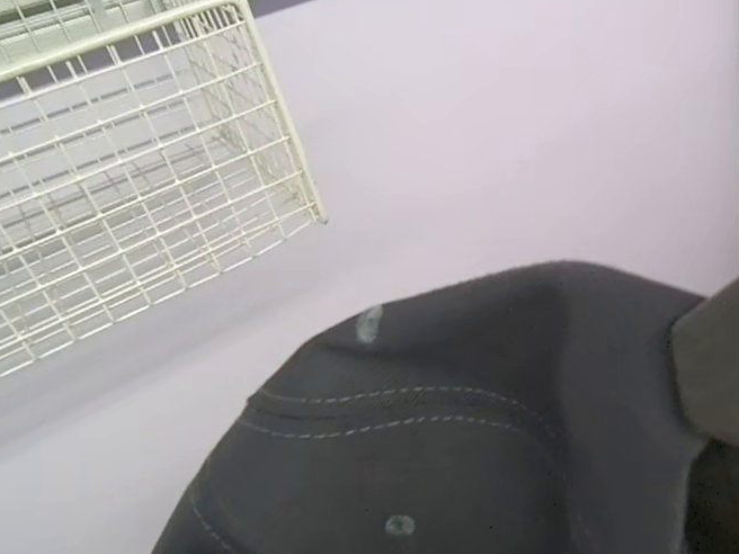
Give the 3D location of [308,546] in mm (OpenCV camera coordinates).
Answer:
(-14, 65, 201)

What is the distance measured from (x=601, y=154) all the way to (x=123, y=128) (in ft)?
1.091

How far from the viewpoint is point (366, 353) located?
173 mm

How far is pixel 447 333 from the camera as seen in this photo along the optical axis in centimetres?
15.7

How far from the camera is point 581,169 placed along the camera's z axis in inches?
23.10

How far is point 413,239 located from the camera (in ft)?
1.789

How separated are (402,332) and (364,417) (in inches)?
1.06

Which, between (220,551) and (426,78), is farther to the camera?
(426,78)

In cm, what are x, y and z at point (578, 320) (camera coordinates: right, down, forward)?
(3.4, 0.6, 12.0)

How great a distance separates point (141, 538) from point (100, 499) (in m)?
0.040

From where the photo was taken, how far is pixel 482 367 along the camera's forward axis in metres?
0.159

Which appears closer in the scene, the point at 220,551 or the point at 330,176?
the point at 220,551

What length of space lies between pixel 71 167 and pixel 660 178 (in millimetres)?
427

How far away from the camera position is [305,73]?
1.574 feet

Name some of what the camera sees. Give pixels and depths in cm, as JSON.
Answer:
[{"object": "dark grey baseball cap", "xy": [413, 550], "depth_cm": 19.1}]

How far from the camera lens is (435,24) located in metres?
0.501

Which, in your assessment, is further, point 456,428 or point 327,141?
point 327,141

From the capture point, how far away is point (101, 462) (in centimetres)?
51.1
